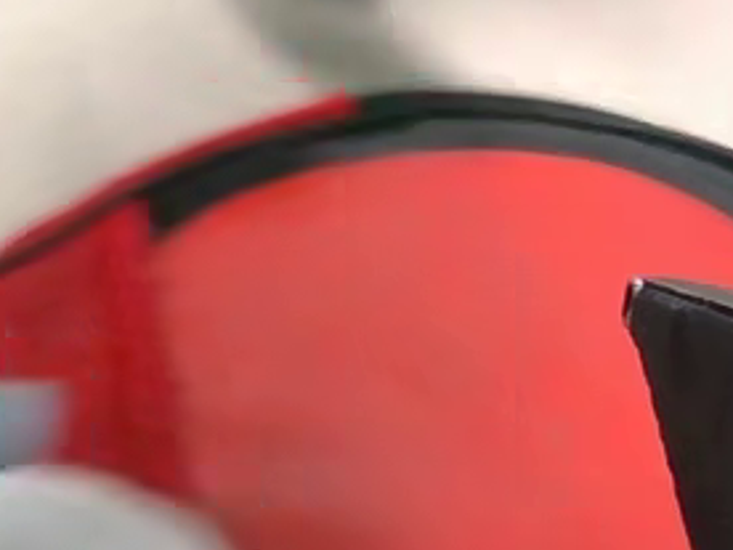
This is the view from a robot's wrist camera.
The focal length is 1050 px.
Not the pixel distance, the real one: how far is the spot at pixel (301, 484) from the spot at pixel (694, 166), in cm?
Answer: Approximately 12.0 centimetres.
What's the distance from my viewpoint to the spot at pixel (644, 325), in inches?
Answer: Approximately 4.3 inches.
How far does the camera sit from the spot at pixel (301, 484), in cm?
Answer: Approximately 20.3 centimetres.
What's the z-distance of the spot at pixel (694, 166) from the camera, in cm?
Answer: Approximately 25.6 centimetres.
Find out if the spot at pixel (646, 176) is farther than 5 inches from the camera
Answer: Yes.
